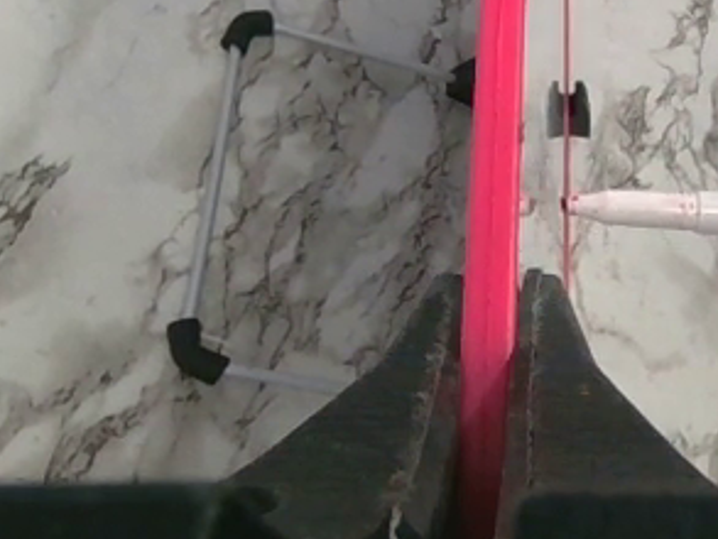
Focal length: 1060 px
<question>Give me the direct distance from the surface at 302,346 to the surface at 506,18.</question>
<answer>281 millimetres.</answer>
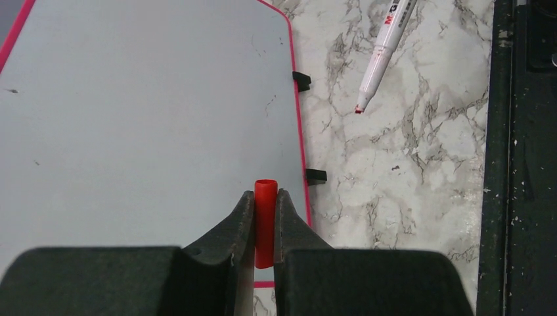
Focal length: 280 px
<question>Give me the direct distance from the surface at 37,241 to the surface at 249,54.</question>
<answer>304 millimetres.</answer>
